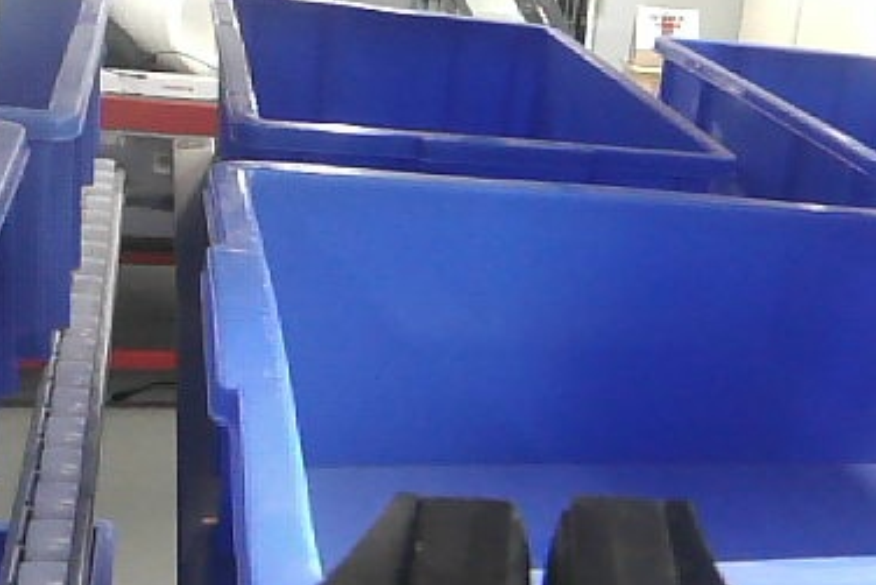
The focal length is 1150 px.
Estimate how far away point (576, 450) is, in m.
0.666
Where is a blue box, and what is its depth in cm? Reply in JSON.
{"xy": [327, 82], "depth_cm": 122.5}
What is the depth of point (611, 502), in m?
0.113
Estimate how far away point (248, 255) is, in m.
0.469
